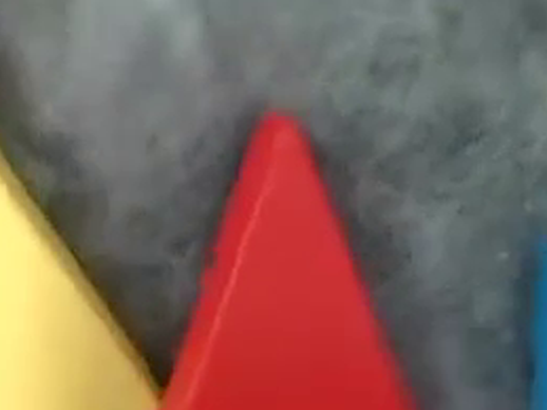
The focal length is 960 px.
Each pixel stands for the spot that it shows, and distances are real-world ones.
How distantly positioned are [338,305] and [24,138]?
0.048m

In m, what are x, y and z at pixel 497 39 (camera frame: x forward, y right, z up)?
(0.132, 0.028, 0.021)

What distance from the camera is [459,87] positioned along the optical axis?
0.436 ft

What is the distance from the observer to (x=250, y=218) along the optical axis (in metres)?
0.122

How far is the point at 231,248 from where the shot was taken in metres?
0.125

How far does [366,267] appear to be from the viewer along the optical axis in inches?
5.47

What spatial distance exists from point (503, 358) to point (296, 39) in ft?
0.181

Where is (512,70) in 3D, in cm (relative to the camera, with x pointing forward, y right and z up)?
(13.3, 3.0, 1.7)

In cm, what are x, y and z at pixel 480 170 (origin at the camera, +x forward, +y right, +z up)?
(13.6, 2.7, 0.4)

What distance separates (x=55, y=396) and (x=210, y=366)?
24 millimetres

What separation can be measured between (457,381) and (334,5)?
5.7 centimetres

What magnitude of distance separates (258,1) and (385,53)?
18mm

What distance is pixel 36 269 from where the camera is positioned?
5.03 inches

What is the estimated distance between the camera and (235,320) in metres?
0.125

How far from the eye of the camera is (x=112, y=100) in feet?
0.428

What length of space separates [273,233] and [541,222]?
0.040 m

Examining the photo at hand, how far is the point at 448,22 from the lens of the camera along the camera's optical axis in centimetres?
13.1

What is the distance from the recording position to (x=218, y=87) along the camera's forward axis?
13.1cm
